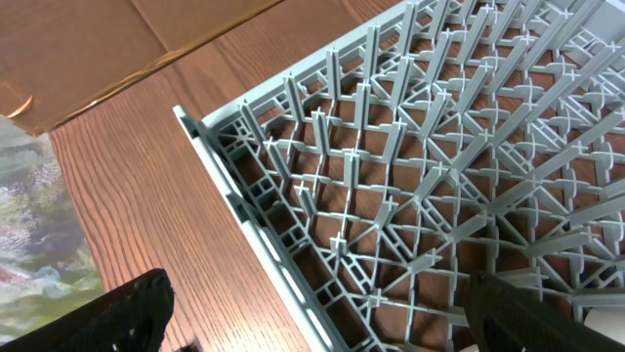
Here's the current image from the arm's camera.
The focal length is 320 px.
Input: Give the along-axis distance from the fingertip plane to the grey rack at (x=528, y=140). Answer in a sentence.
Output: Along the tool axis, the grey rack at (x=528, y=140) sits beyond the tool tip by 0.264 m.
Input: Check: the grey rack at (x=528, y=140) lies to the left of the end effector? Reply YES or NO.
Output: NO
